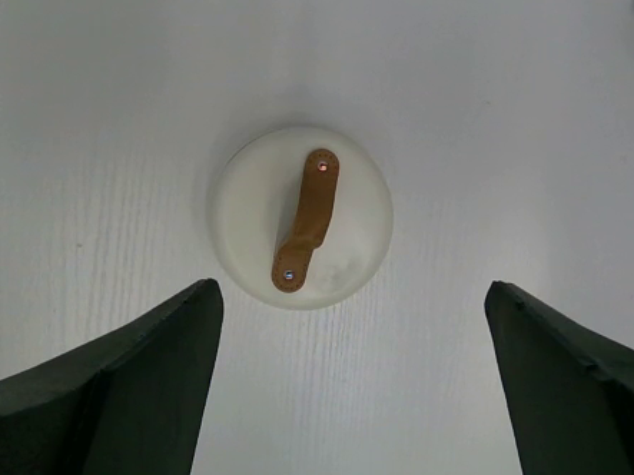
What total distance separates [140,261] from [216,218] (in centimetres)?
5.3

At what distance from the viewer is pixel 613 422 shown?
0.249ft

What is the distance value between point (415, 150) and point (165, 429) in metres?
0.265

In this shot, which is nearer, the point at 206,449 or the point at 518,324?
the point at 518,324

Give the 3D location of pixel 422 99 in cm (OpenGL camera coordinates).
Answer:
(6.5, 8.5, -33.8)

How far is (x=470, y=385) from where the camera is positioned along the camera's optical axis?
0.369 meters

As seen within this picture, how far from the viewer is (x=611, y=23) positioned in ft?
1.131

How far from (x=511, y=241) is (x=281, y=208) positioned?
15.5cm

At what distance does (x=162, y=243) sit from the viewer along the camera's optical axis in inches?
13.07

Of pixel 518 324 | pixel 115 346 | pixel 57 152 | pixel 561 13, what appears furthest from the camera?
pixel 561 13

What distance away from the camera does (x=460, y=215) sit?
351 millimetres

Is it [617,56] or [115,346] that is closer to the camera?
[115,346]

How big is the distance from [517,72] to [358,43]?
10.4 centimetres

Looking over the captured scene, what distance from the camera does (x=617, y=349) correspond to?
0.308 feet

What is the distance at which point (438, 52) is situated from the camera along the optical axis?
33.5 centimetres

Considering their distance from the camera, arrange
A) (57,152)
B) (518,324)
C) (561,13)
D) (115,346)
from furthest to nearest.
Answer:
1. (561,13)
2. (57,152)
3. (518,324)
4. (115,346)

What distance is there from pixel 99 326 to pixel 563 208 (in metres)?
0.299

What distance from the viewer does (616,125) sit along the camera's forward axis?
355 mm

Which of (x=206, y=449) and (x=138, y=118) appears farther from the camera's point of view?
(x=206, y=449)

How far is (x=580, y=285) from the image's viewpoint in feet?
1.209

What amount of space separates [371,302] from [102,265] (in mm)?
160

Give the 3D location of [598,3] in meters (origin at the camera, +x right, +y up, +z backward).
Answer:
(0.183, 0.152, -0.342)

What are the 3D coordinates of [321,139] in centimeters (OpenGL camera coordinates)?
(0.3, 5.6, -31.6)
